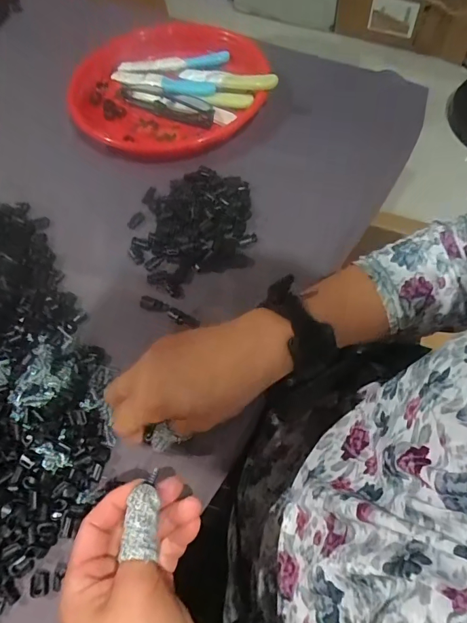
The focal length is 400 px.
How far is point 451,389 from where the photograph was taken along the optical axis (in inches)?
8.27

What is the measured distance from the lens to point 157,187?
467mm

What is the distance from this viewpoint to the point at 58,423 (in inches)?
12.68

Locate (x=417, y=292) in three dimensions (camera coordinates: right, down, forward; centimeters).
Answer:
(13.5, -1.4, 29.5)

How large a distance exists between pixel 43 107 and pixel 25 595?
2.700 ft

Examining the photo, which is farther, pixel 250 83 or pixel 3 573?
pixel 250 83

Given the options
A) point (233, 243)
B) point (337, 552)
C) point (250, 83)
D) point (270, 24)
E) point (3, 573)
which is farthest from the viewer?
point (270, 24)

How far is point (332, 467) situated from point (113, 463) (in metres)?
0.17

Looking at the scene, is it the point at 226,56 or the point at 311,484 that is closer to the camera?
the point at 311,484

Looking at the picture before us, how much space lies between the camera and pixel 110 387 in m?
0.30

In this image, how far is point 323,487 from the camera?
26.6 centimetres

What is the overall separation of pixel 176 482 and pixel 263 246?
24.5cm

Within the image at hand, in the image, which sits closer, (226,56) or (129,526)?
(129,526)

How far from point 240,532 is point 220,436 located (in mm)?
124

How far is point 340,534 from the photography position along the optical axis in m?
0.24

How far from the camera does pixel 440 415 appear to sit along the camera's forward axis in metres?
0.20

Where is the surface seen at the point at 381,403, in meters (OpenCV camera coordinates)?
(0.105, 0.065, 0.285)

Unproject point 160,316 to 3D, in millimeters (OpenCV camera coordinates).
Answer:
(-70, 5, 387)

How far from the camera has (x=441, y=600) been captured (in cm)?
16.0

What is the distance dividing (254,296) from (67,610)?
0.27m

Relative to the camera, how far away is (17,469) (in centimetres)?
30.6

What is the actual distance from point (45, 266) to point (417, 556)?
0.40m

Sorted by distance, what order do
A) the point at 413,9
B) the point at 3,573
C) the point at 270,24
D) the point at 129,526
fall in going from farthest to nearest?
1. the point at 270,24
2. the point at 413,9
3. the point at 3,573
4. the point at 129,526
